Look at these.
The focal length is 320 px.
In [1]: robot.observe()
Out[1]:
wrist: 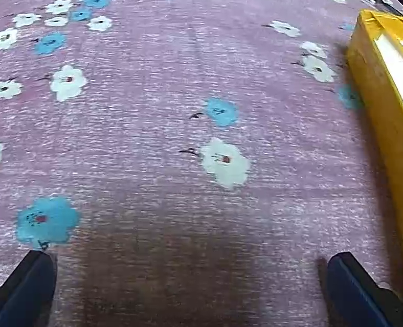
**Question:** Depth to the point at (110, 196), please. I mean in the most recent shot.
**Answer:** 13.0 centimetres.

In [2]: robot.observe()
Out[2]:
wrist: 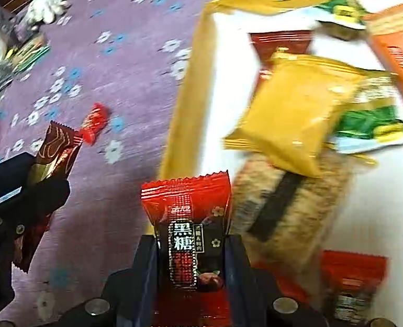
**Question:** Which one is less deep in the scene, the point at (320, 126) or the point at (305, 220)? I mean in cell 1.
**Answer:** The point at (305, 220).

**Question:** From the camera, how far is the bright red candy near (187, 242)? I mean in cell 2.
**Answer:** 11.8 centimetres.

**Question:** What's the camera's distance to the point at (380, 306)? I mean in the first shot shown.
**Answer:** 7.5 centimetres.

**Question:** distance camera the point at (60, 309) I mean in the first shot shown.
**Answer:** 10.0 centimetres.

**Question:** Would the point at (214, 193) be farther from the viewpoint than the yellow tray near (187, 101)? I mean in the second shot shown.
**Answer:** No.

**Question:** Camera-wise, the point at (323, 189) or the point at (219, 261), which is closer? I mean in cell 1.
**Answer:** The point at (219, 261).

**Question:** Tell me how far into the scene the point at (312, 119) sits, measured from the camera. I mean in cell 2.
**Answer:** 16.5 centimetres.

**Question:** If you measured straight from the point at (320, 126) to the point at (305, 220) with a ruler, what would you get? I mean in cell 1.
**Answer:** 6.0 centimetres.

